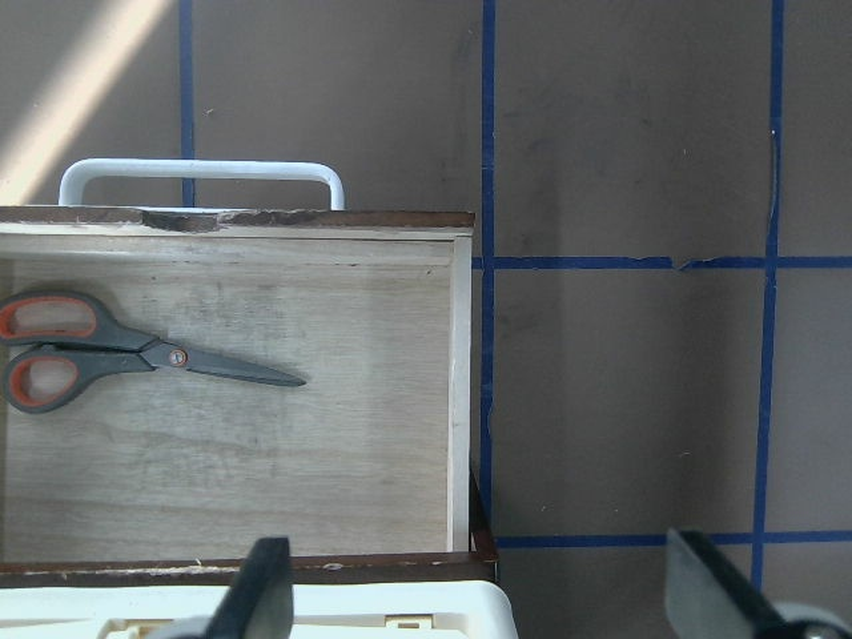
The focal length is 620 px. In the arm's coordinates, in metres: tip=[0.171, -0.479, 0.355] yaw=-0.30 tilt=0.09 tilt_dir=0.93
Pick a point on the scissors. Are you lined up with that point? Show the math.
Scissors: at (84, 346)
Going straight down, the gripper lands at: (440, 406)
Error right in the image: about -0.222 m
Error up in the image: about 0.043 m
Image right, in the arm's axes = (cos(yaw), sin(yaw)) = (cos(-0.30), sin(-0.30)) = (0.955, -0.296)
Image up, in the arm's axes = (-sin(yaw), cos(yaw)) = (0.296, 0.955)
Move = error right * image right + error up * image up = -0.222 * (0.955, -0.296) + 0.043 * (0.296, 0.955) = (-0.199, 0.107) m
Goal = tip + move = (0.171, -0.479) + (-0.199, 0.107) = (-0.028, -0.372) m
Length of the move = sqrt((-0.199)^2 + 0.107^2) = 0.226 m
Lined up (within 0.02 m)? 0.226 >= 0.02, so no
